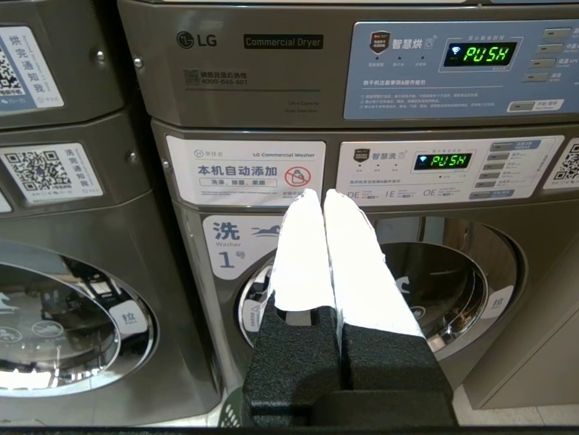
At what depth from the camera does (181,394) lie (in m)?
1.021

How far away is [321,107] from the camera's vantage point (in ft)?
1.399

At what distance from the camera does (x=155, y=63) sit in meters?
0.401

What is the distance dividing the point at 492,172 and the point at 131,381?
0.869 metres

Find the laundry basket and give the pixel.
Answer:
(230, 414)

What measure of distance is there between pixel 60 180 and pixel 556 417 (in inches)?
56.86

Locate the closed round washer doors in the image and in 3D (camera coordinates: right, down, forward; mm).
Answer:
(444, 284), at (295, 127, 753)

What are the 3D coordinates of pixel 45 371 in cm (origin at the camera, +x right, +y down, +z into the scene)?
(-52.7, 33.3, 84.5)

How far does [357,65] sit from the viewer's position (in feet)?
1.292

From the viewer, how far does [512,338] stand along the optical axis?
930 mm

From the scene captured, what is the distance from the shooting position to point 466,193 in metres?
0.532

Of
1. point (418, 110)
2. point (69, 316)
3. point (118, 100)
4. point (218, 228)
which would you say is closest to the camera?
point (418, 110)

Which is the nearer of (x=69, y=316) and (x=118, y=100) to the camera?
(x=118, y=100)

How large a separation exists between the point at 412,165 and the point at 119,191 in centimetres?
38.9

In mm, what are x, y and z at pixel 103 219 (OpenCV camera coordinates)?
(-269, 3, 567)

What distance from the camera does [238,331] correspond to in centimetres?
78.0

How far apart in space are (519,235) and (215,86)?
0.518 metres

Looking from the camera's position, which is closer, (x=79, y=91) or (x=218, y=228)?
(x=79, y=91)

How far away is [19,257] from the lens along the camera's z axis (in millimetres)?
594
